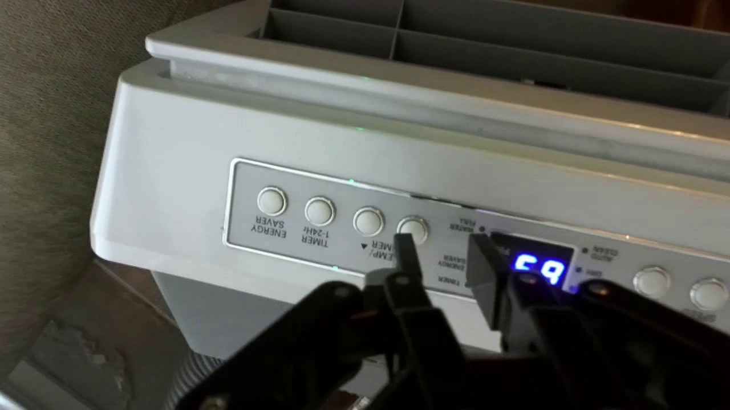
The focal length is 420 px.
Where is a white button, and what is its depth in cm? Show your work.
Pixel: (368, 221)
Edge pixels: (353, 222), (384, 222)
Size in pixels = 384 - 353 = 31 px
Real size ≈ 1.5 cm
Depth = focal length · real size / size in pixels = 420 · 1.5 / 31 = 20.3 cm
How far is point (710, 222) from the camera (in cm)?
18.9
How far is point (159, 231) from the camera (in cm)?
23.2
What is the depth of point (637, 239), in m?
0.195
